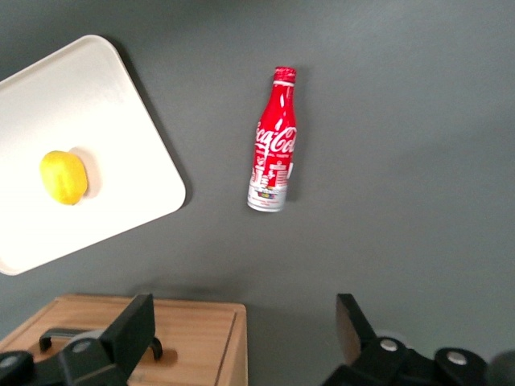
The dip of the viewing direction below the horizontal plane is 74°.
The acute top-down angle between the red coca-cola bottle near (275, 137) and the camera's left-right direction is 82°.
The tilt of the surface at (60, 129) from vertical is 90°.
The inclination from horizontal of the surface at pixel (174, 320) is 89°.
